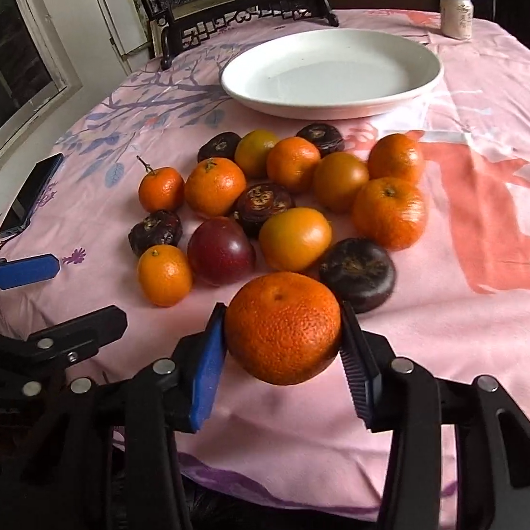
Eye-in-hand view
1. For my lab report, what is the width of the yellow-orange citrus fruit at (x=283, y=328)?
40 millimeters
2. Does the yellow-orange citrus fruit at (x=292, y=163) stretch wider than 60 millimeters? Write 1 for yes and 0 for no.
0
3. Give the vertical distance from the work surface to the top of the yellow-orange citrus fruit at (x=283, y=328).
53 millimeters
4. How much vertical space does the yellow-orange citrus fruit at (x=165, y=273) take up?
27 millimeters
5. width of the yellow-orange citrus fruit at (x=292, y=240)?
39 millimeters
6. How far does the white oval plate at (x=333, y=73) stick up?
32 millimeters
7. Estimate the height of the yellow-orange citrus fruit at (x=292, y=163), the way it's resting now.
29 millimeters
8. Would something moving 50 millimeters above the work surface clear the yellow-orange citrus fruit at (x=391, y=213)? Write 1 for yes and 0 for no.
1
